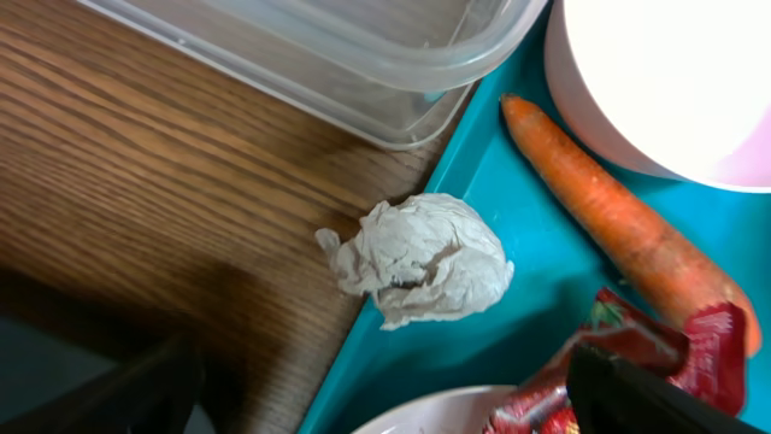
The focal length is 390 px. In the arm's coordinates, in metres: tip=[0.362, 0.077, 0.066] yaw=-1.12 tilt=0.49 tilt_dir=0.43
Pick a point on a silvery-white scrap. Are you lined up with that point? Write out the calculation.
Silvery-white scrap: pixel (424, 257)
Where the gripper would land: (382, 309)
Error right in the image ≈ 0.013 m
Error up in the image ≈ 0.022 m
Image right, in the arm's axes = (cos(yaw), sin(yaw)) = (cos(-1.12), sin(-1.12)) = (0.436, -0.900)
Image up, in the arm's axes = (-sin(yaw), cos(yaw)) = (0.900, 0.436)
Move = error right * image right + error up * image up = 0.013 * (0.436, -0.900) + 0.022 * (0.900, 0.436) = (0.025, -0.002) m
Target = tip + move = (0.362, 0.077) + (0.025, -0.002) = (0.387, 0.075) m
Length of the move = sqrt(0.025^2 + (-0.002)^2) = 0.025 m
Lined up (within 0.02 m)? 0.025 >= 0.02, so no
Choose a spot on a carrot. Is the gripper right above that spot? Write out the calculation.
Carrot: pixel (670, 271)
Where the gripper would land: (382, 309)
Error right in the image ≈ 0.104 m
Error up in the image ≈ 0.016 m
Image right, in the arm's axes = (cos(yaw), sin(yaw)) = (cos(-1.12), sin(-1.12)) = (0.436, -0.900)
Image up, in the arm's axes = (-sin(yaw), cos(yaw)) = (0.900, 0.436)
Move = error right * image right + error up * image up = 0.104 * (0.436, -0.900) + 0.016 * (0.900, 0.436) = (0.060, -0.087) m
Target = tip + move = (0.362, 0.077) + (0.060, -0.087) = (0.422, -0.010) m
Length of the move = sqrt(0.060^2 + (-0.087)^2) = 0.106 m
Lined up (within 0.02 m)? 0.106 >= 0.02, so no
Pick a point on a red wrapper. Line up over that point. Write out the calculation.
Red wrapper: pixel (696, 357)
Where the gripper would land: (382, 309)
Error right in the image ≈ 0.090 m
Error up in the image ≈ -0.006 m
Image right, in the arm's axes = (cos(yaw), sin(yaw)) = (cos(-1.12), sin(-1.12)) = (0.436, -0.900)
Image up, in the arm's axes = (-sin(yaw), cos(yaw)) = (0.900, 0.436)
Move = error right * image right + error up * image up = 0.090 * (0.436, -0.900) + (-0.006) * (0.900, 0.436) = (0.034, -0.084) m
Target = tip + move = (0.362, 0.077) + (0.034, -0.084) = (0.396, -0.007) m
Length of the move = sqrt(0.034^2 + (-0.084)^2) = 0.091 m
Lined up before moving (within 0.02 m)? 0.091 >= 0.02, so no
